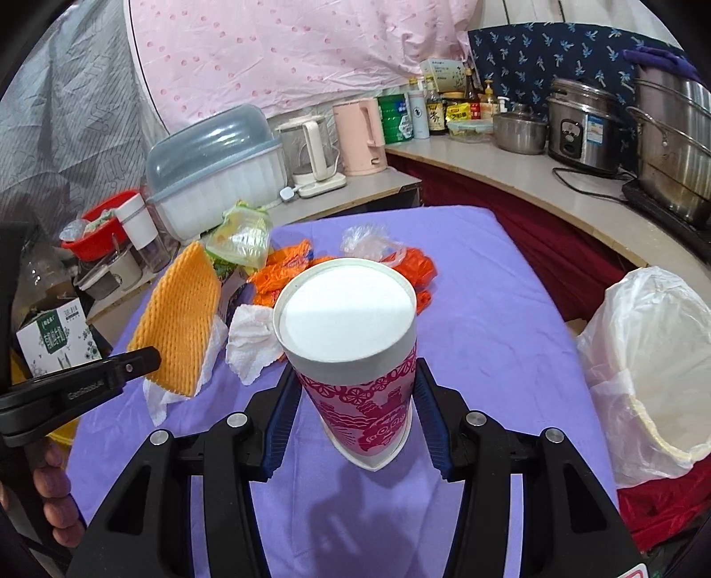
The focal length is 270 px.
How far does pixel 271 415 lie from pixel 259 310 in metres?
0.21

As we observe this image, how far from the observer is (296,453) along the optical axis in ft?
0.67

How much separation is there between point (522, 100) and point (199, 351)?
1324 millimetres

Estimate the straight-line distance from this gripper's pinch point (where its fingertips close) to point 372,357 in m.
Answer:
0.05

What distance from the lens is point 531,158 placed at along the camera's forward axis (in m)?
0.59

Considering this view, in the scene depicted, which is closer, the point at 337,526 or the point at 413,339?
the point at 413,339

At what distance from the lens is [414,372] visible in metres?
0.10

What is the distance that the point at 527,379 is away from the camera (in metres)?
0.22

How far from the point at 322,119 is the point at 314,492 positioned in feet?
2.65

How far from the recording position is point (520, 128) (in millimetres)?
577

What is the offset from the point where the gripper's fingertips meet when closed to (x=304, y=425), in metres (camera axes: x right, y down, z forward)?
(-0.048, 0.076, 0.094)

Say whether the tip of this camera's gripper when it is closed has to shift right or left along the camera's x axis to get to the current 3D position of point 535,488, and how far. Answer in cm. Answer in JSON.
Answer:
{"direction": "right", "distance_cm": 4.9}

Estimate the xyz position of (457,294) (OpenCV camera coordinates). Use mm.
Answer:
(121, -6, 316)

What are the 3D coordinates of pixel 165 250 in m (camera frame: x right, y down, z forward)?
(-0.506, -0.127, 0.594)

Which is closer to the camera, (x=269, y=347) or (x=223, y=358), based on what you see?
(x=269, y=347)

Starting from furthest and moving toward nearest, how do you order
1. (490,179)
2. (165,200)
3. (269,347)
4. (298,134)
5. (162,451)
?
(298,134)
(165,200)
(490,179)
(269,347)
(162,451)

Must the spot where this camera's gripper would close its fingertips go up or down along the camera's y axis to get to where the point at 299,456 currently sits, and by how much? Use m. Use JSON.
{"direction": "down", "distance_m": 0.097}

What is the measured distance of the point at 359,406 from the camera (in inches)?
3.58

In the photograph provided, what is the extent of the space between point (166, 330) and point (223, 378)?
0.362ft

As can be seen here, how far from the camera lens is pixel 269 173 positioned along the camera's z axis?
2.136 ft

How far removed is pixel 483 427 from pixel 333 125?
99.1 centimetres

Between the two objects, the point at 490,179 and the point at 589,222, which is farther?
the point at 490,179

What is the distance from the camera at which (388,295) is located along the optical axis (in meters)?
0.10

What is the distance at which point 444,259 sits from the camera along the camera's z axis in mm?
368

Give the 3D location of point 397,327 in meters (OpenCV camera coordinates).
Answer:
(0.013, 0.009, 0.086)

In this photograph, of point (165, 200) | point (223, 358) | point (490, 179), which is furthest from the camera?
point (165, 200)

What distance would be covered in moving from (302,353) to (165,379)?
0.17m
